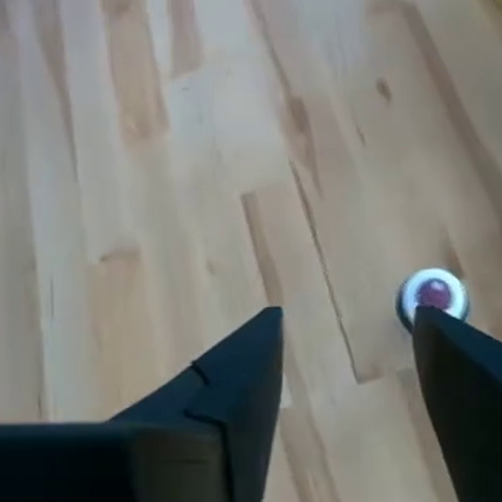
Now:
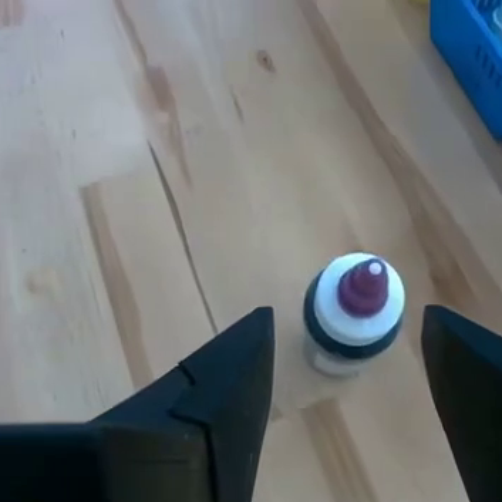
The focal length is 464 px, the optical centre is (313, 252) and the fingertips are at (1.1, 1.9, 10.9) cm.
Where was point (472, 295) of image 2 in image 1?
out of view
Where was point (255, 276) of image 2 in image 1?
[368, 268]
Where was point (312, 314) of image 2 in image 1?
[401, 305]
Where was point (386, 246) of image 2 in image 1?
[475, 249]
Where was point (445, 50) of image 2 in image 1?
out of view
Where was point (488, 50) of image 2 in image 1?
out of view
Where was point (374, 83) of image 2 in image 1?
[477, 105]
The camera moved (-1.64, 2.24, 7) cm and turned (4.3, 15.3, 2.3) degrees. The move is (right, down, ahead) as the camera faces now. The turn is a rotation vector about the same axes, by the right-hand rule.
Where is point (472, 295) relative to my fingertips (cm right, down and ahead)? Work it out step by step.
Match in image 1: out of view, so can't triangulate
Estimated depth ≈ 24.1 cm
Right of the camera = (x - centre x) × depth / focal length = (472 - 313) × 24.1 / 464 = 8.3 cm
Down from the camera = (y - centre y) × depth / focal length = (295 - 252) × 24.1 / 464 = 2.2 cm
Offset = (right, down, depth) - fingertips = (8.3, 2.2, 24.1) - (1.1, 1.9, 10.9) = (7.2, 0.3, 13.2) cm
Between the fingers? no
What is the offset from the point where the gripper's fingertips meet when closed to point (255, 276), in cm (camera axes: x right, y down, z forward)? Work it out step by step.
Match in image 1: (368, 268)
Lens distortion: small
Without the rotation = (368, 268) rotated by (-4.3, -15.3, -2.3) degrees = (245, 304)
Shift in y = 304 - 276 = 28 px
Pixels from centre = 304 - 252 = 52 px
Depth = (focal length × move down - pixels from centre × move ahead) / shift = (464 × 2.24 - 52 × 7) / 28 = (1039.36 - 364) / 28 = 675.36 / 28 = 24.1 cm
Right of the camera = (x - centre x) × depth / focal length = (255 - 313) × 24.1 / 464 = -3.0 cm
Down from the camera = (y - centre y) × depth / focal length = (276 - 252) × 24.1 / 464 = 1.2 cm
Offset = (right, down, depth) - fingertips = (-3.0, 1.2, 24.1) - (1.1, 1.9, 10.9) = (-4.1, -0.7, 13.2) cm
Between the fingers? no
